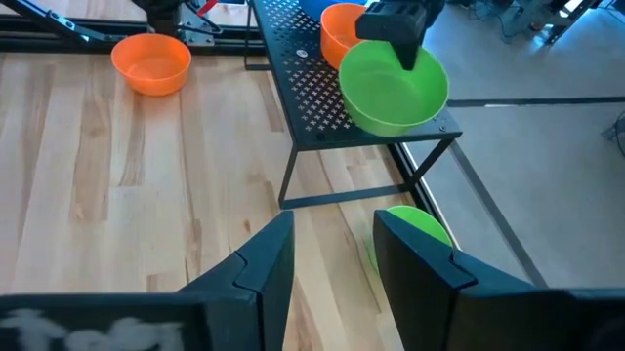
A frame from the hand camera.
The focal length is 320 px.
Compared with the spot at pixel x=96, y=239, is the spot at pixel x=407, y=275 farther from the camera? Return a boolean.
False
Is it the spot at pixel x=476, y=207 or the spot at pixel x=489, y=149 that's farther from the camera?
The spot at pixel x=489, y=149.
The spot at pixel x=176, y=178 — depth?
17.9 inches.
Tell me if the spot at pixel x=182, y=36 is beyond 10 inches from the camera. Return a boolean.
True
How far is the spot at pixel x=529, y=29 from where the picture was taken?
125.4 inches.
